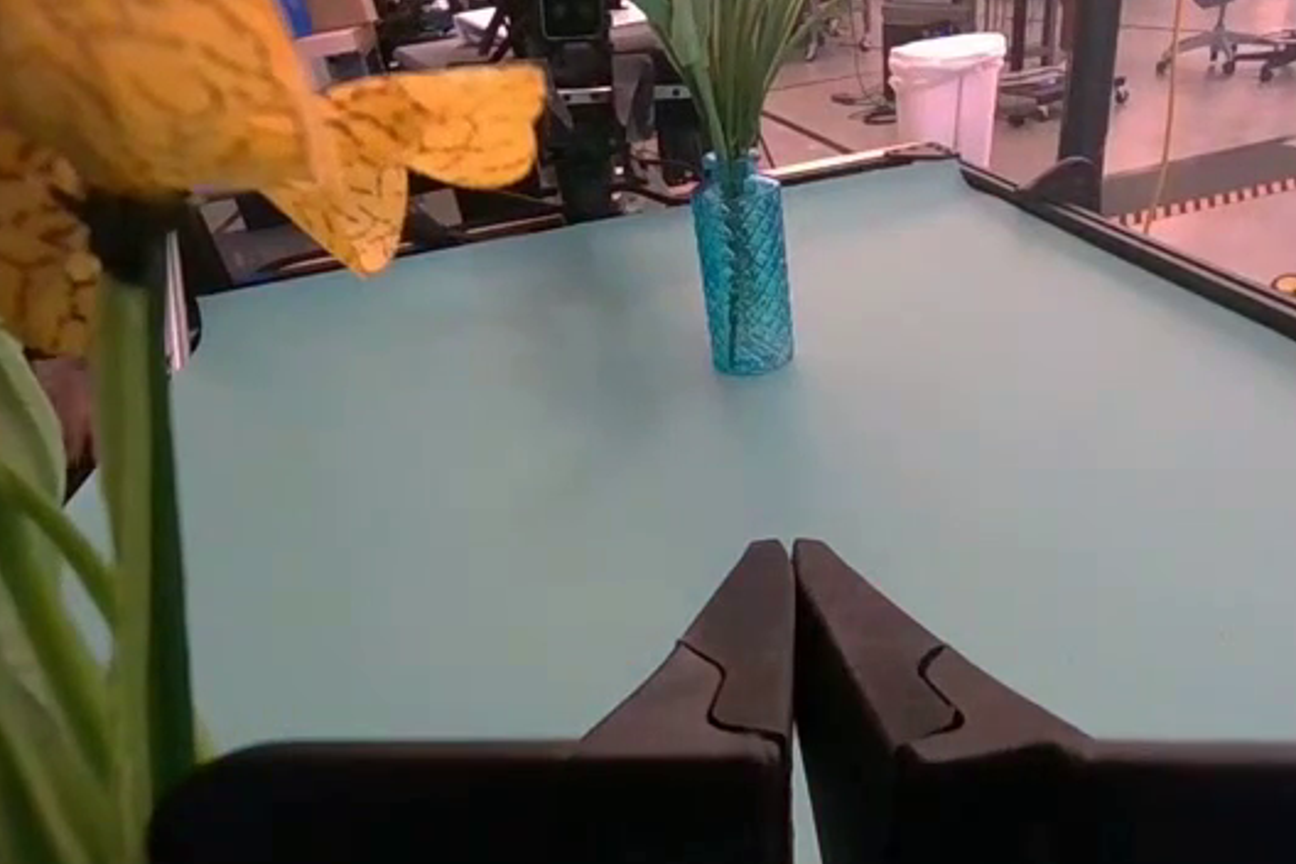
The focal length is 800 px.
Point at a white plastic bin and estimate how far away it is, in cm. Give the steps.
Position in the image: (941, 67)
Endpoints: (892, 85), (994, 100)
Size in pixels = sqrt((994 - 892)**2 + (100 - 85)**2) = 103 px
True size ~ 41.6 cm
Distance = focal length * true size / size in pixels = 800 * 41.6 / 103 = 323.1 cm
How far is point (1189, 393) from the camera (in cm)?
43.4
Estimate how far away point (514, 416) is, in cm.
50.1
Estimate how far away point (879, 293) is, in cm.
59.1
